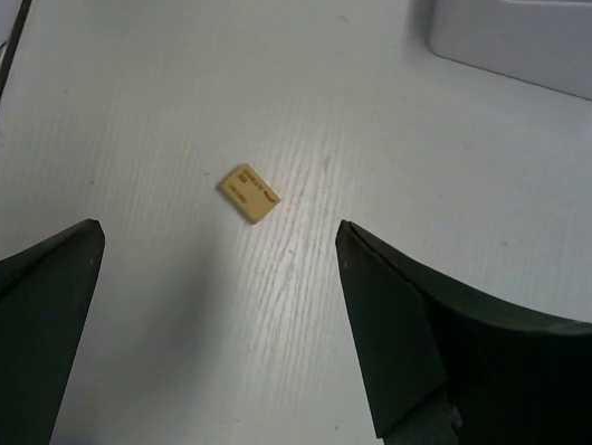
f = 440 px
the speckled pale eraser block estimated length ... 1.3 in
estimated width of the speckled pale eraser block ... 0.9 in
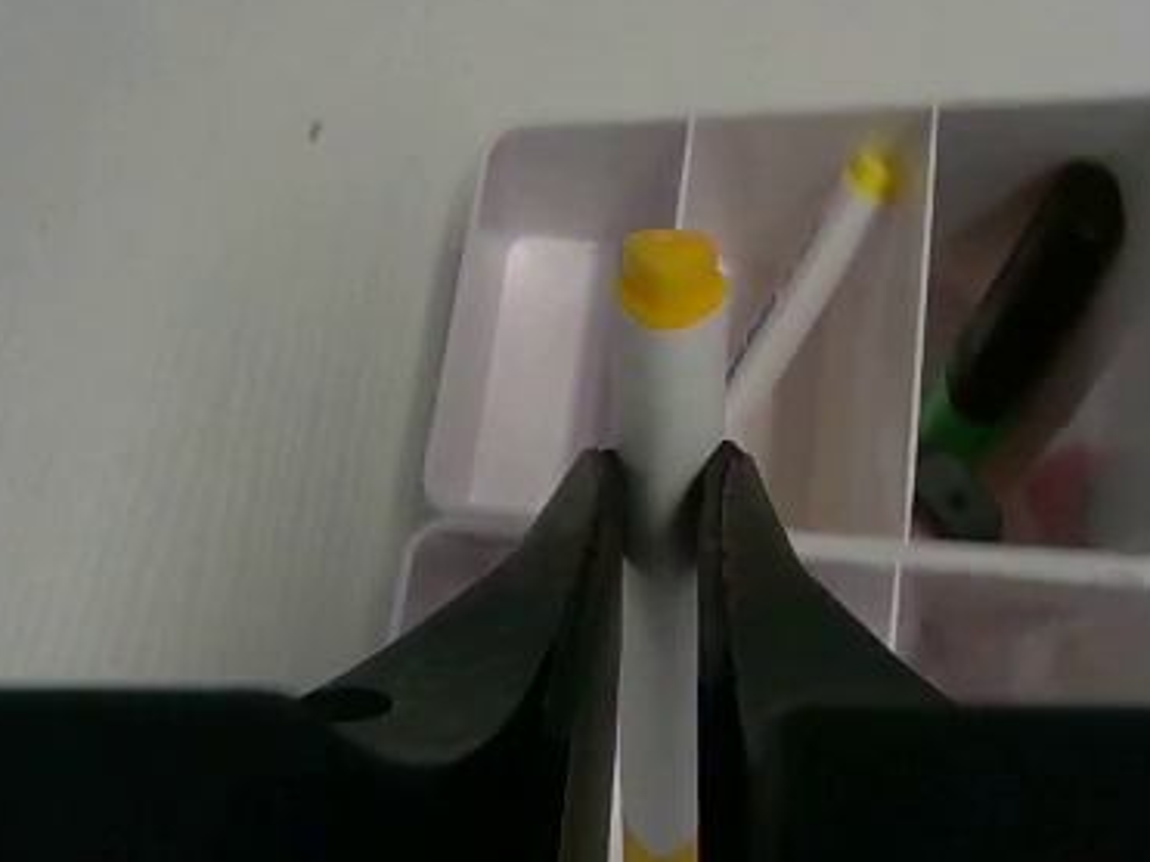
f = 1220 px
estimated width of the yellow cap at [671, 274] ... 0.4 in
